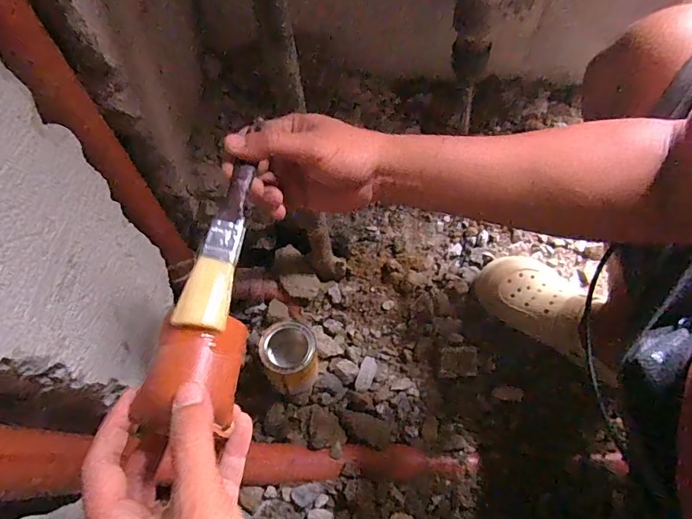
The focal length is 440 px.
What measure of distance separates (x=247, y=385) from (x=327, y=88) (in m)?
0.52

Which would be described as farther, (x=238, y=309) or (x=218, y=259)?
(x=238, y=309)

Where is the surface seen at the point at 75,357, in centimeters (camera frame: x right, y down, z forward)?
(-23.2, 8.4, 37.3)

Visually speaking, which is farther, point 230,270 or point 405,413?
point 405,413

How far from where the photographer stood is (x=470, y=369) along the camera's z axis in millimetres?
712

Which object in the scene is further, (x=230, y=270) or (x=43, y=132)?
(x=43, y=132)

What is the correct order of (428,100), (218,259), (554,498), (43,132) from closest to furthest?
1. (218,259)
2. (43,132)
3. (554,498)
4. (428,100)

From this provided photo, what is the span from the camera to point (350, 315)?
770 mm

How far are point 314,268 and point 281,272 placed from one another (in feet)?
0.20

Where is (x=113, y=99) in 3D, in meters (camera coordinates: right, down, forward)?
(-0.243, -0.167, 0.450)

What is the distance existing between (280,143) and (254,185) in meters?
0.04

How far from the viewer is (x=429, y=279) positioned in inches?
31.00

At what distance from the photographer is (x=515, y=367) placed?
71.0 cm

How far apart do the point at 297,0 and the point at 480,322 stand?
22.23 inches

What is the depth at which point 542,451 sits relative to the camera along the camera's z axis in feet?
2.19

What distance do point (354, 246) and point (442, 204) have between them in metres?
0.39

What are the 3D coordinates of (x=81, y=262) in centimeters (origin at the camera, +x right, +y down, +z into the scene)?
(-23.1, 0.2, 37.7)

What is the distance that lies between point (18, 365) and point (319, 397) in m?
0.46

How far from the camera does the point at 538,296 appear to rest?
0.69 m

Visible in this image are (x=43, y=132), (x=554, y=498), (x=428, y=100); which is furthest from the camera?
(x=428, y=100)

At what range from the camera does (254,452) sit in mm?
634

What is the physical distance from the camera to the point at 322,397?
705 millimetres

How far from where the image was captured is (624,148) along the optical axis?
13.50 inches
